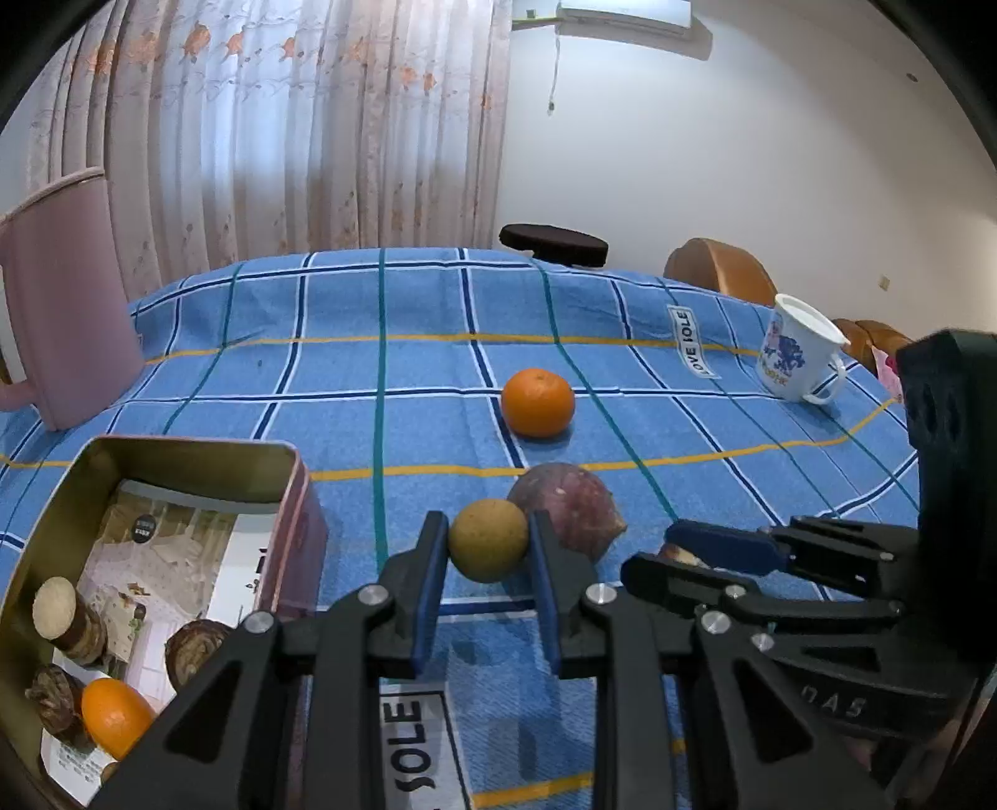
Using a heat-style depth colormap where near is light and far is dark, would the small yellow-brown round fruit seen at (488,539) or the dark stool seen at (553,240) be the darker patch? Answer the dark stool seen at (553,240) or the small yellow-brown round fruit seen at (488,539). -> the dark stool
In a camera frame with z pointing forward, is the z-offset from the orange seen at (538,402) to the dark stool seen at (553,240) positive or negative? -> positive
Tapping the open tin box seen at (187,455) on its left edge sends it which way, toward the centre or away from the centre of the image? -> toward the centre
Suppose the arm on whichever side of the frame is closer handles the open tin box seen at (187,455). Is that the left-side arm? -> yes
